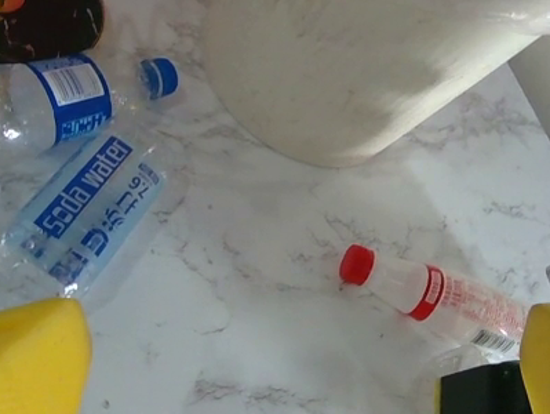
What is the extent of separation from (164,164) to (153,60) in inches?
3.16

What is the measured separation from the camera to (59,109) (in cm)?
33.9

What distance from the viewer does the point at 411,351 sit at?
44.7 cm

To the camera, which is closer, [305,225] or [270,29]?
[270,29]

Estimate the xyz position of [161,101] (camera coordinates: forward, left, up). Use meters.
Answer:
(0.442, 0.093, 0.087)

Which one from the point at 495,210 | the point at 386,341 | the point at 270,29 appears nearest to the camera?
the point at 270,29

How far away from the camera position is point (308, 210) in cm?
46.2

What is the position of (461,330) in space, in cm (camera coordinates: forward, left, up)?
(43.1, -14.8, -9.8)

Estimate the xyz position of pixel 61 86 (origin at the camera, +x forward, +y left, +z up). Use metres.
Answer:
(0.340, 0.135, 0.076)

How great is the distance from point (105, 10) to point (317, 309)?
0.305 m

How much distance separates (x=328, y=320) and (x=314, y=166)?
141mm

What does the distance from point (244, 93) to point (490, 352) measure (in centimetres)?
29.3

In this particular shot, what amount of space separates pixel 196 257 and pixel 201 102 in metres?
0.141

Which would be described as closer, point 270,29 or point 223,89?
point 270,29

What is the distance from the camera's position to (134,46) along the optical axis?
1.491ft

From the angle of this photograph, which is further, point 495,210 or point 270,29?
point 495,210

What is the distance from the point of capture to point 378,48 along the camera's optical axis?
1.146 feet

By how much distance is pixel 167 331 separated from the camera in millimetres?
364

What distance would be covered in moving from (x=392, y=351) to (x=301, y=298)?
0.088m

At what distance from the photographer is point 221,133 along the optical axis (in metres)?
0.456

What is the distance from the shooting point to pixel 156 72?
40.5 centimetres

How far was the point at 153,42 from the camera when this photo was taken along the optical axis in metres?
0.466

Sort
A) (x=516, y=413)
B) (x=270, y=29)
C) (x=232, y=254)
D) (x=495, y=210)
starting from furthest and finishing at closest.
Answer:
(x=495, y=210) → (x=232, y=254) → (x=270, y=29) → (x=516, y=413)
